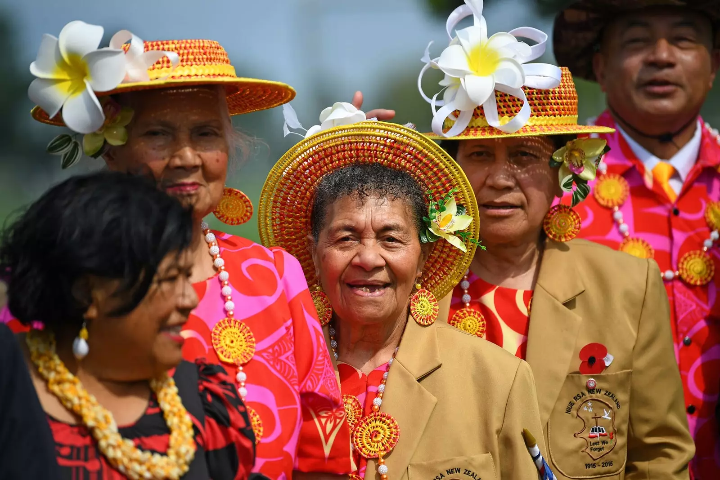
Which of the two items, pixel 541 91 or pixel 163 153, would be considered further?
pixel 541 91

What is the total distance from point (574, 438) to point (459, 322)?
0.79 metres

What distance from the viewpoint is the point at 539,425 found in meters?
6.32

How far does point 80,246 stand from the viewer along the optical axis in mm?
4055

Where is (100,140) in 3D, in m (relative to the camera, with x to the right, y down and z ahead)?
(-0.86, -0.33, 5.54)

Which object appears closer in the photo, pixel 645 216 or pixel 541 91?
pixel 541 91

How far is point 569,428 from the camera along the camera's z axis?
7.23 meters

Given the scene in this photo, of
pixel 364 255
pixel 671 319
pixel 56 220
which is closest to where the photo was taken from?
pixel 56 220

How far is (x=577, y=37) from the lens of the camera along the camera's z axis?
32.4 ft

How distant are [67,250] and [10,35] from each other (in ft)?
52.8

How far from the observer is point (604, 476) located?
23.7 feet

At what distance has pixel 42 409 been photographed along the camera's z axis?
3.89 m

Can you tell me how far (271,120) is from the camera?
15.5m

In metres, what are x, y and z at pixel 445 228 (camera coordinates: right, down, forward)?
(0.34, -0.05, 6.69)

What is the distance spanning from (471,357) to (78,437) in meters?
2.72

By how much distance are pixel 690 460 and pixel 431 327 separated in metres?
2.00

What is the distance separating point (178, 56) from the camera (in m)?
5.53

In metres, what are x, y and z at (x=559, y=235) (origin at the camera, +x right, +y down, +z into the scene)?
(0.94, -0.02, 7.86)

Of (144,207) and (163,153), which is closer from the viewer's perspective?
(144,207)

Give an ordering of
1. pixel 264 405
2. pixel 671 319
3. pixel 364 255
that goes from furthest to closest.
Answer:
1. pixel 671 319
2. pixel 364 255
3. pixel 264 405

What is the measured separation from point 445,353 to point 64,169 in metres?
1.69

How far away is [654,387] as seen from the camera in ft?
24.2

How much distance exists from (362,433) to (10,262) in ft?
7.72
